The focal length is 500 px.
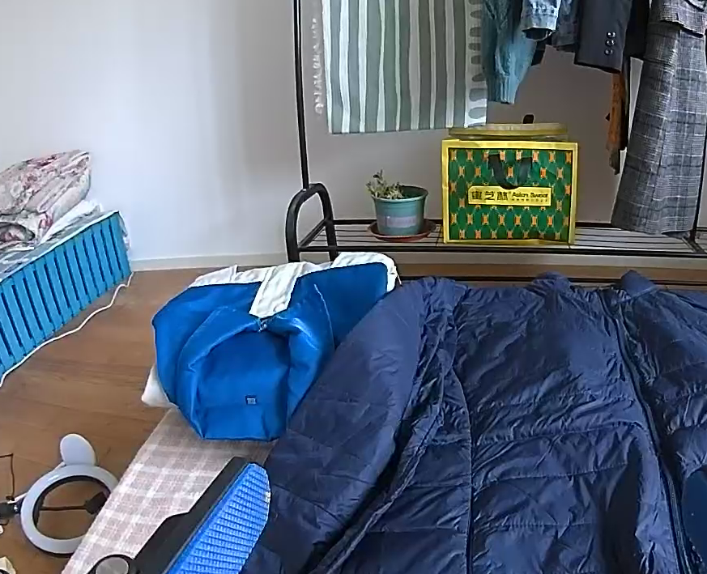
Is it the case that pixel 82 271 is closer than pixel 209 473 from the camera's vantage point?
No

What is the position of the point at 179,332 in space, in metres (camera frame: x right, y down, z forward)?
(-0.227, 0.053, 0.616)

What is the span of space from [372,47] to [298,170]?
2.197 feet

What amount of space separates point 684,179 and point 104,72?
2145mm

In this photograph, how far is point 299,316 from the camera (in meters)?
0.60

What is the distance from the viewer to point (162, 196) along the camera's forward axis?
1976mm

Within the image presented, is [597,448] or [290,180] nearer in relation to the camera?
[597,448]

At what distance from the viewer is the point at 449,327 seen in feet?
2.32

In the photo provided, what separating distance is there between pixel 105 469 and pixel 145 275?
4.022 ft

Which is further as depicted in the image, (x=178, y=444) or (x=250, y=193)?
(x=250, y=193)

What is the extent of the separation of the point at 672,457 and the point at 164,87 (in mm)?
1998

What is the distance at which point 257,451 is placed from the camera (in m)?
0.56

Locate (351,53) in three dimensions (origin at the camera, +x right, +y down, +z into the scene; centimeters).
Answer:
(-3.0, -60.0, 119.4)

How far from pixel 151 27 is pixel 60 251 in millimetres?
923

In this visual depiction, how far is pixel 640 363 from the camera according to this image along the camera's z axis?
54.3 cm

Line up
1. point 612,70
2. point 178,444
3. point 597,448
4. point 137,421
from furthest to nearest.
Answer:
point 137,421 > point 612,70 > point 178,444 > point 597,448

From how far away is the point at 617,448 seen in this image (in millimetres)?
409

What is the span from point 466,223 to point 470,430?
2.659ft

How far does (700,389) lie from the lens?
0.45 metres

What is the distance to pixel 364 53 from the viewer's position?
1186mm

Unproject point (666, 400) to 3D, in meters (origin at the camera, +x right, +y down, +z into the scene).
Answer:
(0.340, 0.124, 0.462)

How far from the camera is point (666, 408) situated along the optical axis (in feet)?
1.48

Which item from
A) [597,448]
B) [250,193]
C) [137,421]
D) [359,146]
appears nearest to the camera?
[597,448]
